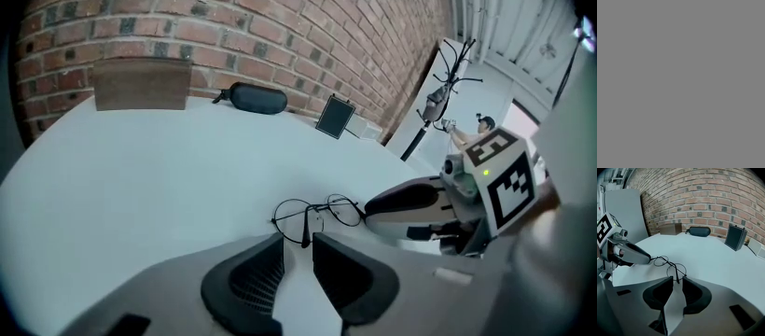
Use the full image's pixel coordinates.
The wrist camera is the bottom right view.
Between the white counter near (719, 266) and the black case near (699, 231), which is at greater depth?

the black case

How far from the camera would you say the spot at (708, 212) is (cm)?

~30.2 cm

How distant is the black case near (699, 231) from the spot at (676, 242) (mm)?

~191 mm

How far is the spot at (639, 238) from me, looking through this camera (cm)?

~57.7 cm

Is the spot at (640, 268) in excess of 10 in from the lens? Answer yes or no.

no

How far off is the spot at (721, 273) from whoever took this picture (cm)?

~12.1 cm

